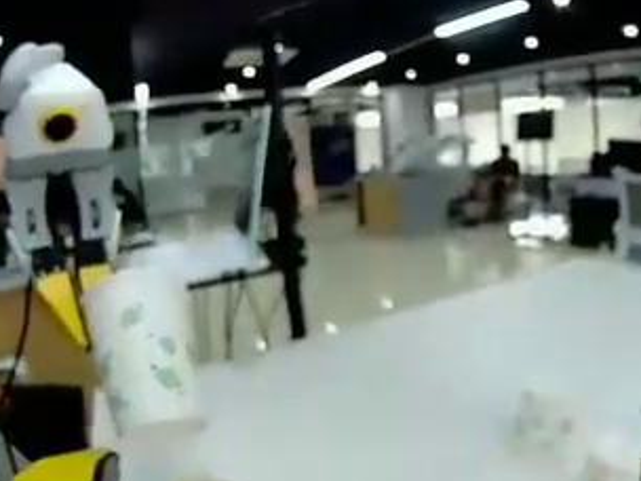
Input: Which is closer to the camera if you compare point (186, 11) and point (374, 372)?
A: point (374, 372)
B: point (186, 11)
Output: A
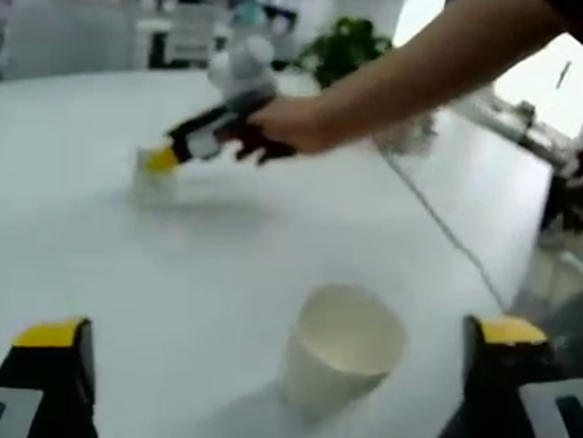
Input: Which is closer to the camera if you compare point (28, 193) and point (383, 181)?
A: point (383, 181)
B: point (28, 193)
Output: B
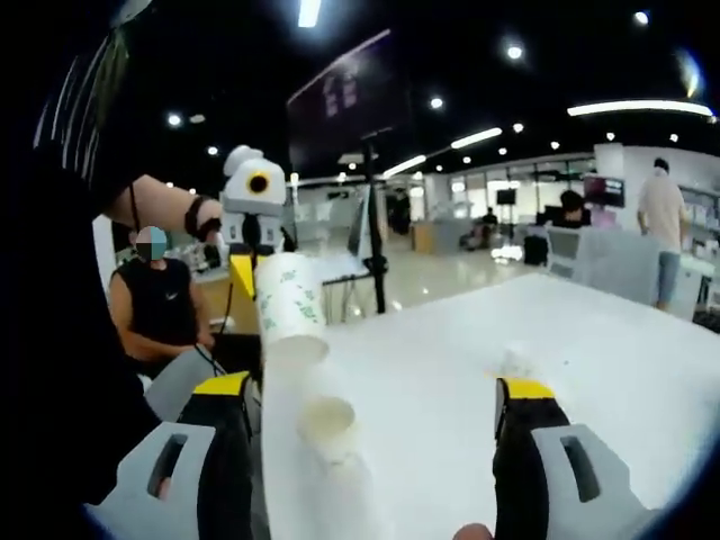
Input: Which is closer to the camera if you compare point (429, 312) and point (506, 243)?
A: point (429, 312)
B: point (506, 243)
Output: A
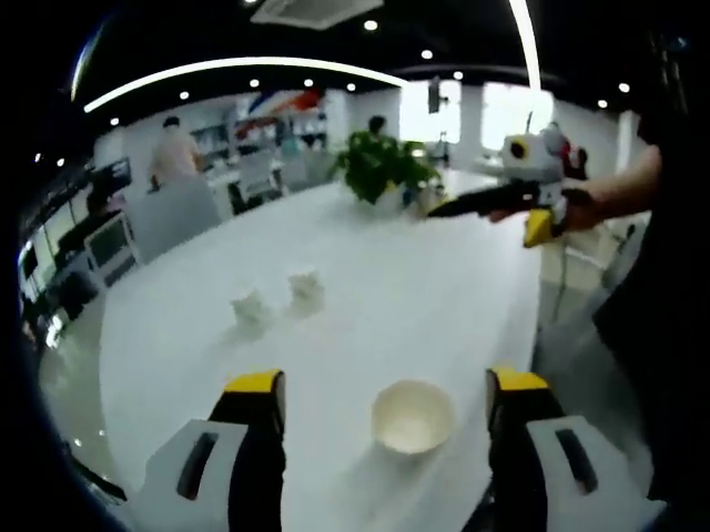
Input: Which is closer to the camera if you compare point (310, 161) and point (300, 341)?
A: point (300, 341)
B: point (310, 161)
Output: A
